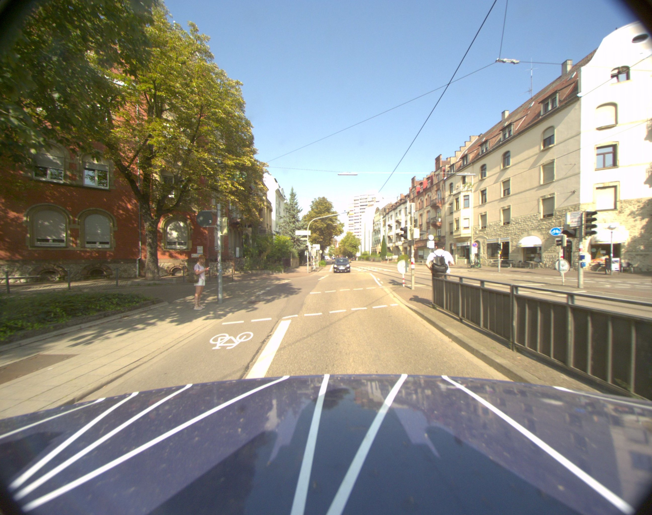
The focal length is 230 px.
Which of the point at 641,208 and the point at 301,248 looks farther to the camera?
the point at 301,248

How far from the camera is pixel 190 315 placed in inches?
274

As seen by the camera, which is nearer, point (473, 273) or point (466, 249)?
point (473, 273)

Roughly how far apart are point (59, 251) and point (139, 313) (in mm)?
13514

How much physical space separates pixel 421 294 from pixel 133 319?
9698 mm

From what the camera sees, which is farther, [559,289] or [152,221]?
[152,221]

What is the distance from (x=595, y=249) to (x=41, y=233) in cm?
4495

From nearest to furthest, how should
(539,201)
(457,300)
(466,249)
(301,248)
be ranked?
(457,300)
(539,201)
(301,248)
(466,249)

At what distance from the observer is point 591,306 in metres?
7.32

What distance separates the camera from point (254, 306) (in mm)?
8404

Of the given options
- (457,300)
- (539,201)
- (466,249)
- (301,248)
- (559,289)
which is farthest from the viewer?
(466,249)

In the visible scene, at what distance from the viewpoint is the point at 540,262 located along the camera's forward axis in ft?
77.0

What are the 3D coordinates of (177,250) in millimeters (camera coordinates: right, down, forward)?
(-11659, -749, 17818)

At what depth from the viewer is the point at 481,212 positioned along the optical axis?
32.0 meters

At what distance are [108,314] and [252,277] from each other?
1235 centimetres

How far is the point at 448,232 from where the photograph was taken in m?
40.2

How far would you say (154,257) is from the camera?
14434 mm

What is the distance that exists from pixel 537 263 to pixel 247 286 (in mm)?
28289

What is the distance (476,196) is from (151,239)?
38.3 m

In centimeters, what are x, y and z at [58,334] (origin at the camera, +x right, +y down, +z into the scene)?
(-550, 153, 469)

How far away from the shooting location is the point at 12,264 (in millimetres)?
12986

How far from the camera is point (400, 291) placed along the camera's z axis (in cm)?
1052

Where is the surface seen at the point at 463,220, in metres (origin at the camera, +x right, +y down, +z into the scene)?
(20.47, -5.90, 34.46)
